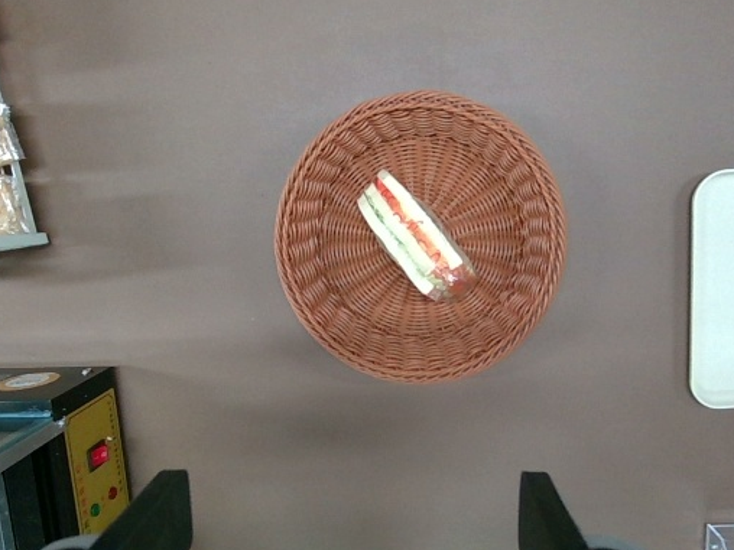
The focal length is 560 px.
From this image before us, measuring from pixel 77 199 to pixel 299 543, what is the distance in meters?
0.481

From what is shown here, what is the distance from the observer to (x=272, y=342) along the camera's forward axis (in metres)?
0.650

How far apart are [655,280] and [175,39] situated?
0.579 metres

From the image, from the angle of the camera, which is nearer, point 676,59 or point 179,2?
point 676,59

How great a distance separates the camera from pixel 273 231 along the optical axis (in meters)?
0.633

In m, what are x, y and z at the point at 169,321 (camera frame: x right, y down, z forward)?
(-0.227, 0.054, 0.659)

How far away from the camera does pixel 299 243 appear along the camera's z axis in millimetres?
595

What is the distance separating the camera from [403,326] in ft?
2.030

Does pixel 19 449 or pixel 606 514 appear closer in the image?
pixel 19 449

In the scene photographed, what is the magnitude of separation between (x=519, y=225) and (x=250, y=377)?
350 mm

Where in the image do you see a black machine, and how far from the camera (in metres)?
[81, 452], 0.597 metres

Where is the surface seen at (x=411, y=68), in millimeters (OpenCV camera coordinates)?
(47, -216, 595)

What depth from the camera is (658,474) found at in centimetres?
62.6

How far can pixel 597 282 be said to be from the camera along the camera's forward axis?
1.982 ft

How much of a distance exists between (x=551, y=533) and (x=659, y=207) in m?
0.565

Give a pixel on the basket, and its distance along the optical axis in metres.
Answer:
[325,293], 0.614 metres

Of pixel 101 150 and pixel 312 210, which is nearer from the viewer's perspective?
pixel 312 210

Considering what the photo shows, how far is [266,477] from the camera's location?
67.4cm

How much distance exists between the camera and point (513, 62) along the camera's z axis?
0.584m
